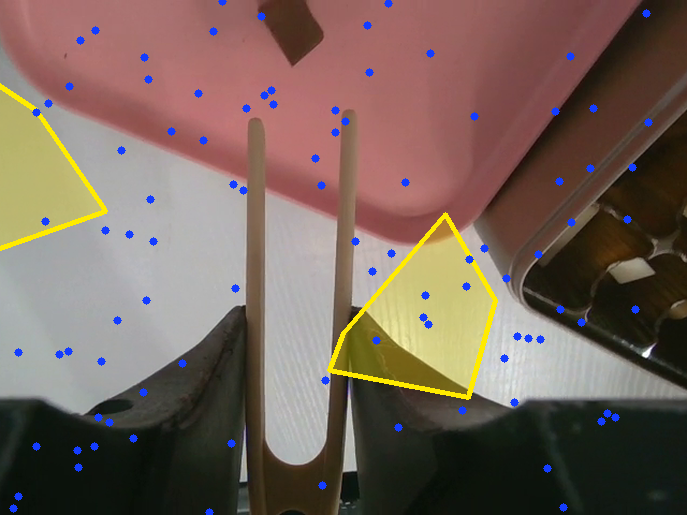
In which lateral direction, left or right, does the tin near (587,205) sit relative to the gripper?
right

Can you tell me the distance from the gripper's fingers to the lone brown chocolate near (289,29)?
106 mm

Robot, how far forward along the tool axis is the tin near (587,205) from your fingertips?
37 mm

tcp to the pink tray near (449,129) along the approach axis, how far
96 mm

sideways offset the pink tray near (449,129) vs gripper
right 67 mm

